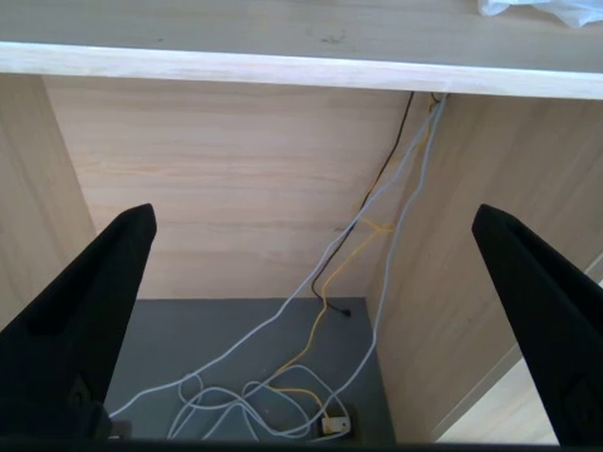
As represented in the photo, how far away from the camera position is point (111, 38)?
0.259 metres

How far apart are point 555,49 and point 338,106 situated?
1.789 feet

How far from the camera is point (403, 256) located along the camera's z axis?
1014 mm

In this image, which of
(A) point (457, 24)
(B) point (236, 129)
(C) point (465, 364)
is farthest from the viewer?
(B) point (236, 129)

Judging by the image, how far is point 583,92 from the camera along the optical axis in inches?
11.58

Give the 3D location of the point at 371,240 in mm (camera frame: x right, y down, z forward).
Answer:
(188, 43, 1130)

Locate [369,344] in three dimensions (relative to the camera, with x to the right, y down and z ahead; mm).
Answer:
(199, 351, 1209)

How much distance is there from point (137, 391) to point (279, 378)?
1.236 feet

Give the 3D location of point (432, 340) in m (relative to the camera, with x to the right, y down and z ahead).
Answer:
(0.277, 0.246, 0.880)

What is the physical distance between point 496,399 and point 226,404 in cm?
65.7

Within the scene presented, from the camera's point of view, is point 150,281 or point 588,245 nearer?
point 588,245

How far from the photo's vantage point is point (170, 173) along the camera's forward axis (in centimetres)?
91.7

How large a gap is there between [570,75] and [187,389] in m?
1.073

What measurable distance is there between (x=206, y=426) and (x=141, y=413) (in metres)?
0.171

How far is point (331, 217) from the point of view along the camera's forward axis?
1.058 metres

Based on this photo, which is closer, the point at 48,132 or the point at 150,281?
the point at 48,132

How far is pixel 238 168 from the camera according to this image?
0.928 metres

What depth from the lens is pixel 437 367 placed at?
85.6 centimetres

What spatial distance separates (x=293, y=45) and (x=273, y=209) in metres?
0.752

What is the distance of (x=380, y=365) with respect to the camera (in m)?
1.171

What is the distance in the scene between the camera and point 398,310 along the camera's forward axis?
104.8cm

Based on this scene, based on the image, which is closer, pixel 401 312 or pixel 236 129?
pixel 236 129

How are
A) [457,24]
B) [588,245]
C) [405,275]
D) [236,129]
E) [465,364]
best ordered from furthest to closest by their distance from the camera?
[405,275] > [236,129] > [465,364] > [588,245] > [457,24]
